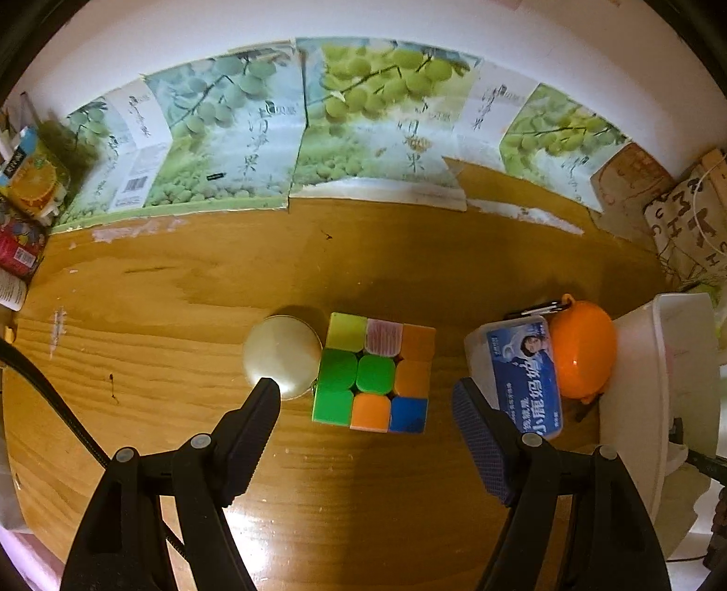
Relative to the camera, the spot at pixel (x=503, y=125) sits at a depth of 9.5 inches.
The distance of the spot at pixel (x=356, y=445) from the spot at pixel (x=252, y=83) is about 12.4 inches.
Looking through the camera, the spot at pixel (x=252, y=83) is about 7.9 inches away.
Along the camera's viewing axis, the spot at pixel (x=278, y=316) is 7.1 inches out.
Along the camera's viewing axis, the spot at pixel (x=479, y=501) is 6.4 inches out.
